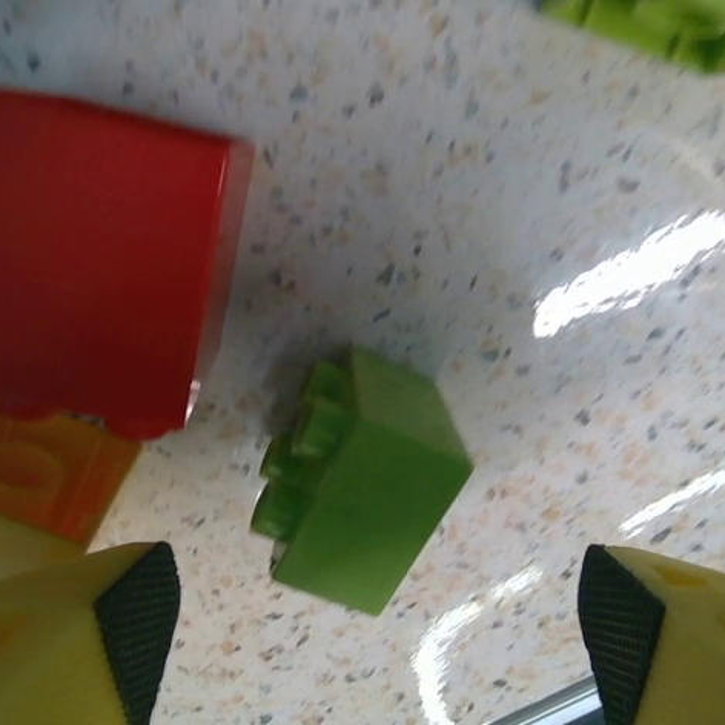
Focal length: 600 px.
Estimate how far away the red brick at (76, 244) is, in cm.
7.7
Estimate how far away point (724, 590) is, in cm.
7.3
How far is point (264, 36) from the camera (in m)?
0.093
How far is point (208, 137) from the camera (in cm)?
7.2
